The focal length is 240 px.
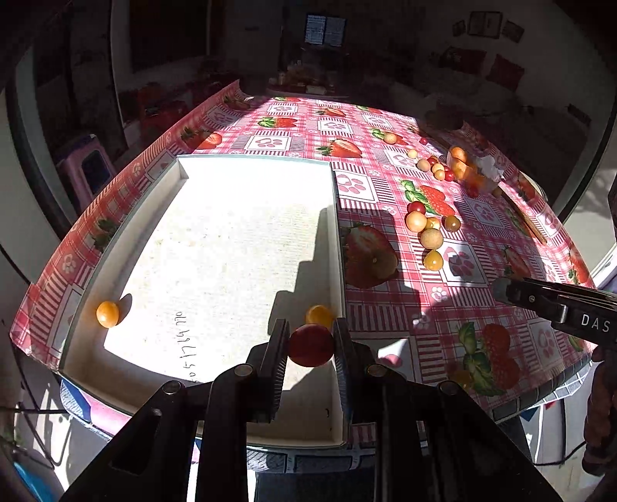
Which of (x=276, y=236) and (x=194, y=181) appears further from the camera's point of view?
(x=194, y=181)

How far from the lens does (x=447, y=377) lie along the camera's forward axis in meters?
0.157

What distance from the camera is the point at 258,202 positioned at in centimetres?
25.7

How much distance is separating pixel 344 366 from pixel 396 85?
9.305 feet

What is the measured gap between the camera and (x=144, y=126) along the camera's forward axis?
1.360m

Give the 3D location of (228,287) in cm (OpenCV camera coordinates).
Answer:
(-6.7, 1.9, 18.6)

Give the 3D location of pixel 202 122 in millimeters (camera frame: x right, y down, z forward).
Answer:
(-212, -276, 372)

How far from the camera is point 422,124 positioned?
1.935ft

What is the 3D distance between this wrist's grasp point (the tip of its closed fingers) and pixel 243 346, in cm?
6.0

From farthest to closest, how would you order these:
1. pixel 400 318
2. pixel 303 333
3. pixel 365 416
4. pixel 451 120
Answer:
1. pixel 451 120
2. pixel 400 318
3. pixel 303 333
4. pixel 365 416

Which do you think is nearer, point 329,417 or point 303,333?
point 303,333

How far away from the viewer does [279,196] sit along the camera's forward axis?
0.268 meters

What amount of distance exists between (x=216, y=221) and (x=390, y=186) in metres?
0.241

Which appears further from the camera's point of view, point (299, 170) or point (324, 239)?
point (299, 170)

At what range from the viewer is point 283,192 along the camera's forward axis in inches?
10.81

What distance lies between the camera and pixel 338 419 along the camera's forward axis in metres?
0.122

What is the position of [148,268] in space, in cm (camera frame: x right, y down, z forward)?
(-15.1, 0.5, 18.5)

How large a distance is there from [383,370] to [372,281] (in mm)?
139

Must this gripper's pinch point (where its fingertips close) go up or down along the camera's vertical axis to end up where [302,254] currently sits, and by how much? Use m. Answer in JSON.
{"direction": "up", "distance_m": 0.043}

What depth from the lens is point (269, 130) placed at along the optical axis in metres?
0.409

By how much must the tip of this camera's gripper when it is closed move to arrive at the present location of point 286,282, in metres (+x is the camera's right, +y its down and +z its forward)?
(-0.020, -0.019, 0.066)

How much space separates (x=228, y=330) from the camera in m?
0.163

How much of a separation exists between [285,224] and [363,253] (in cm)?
8.3

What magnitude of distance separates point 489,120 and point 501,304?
166.0 cm

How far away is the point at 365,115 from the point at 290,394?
0.667m

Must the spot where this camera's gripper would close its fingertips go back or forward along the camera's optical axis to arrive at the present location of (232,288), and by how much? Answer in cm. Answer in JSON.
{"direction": "forward", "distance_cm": 5.5}

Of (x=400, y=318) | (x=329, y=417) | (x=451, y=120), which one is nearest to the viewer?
(x=329, y=417)
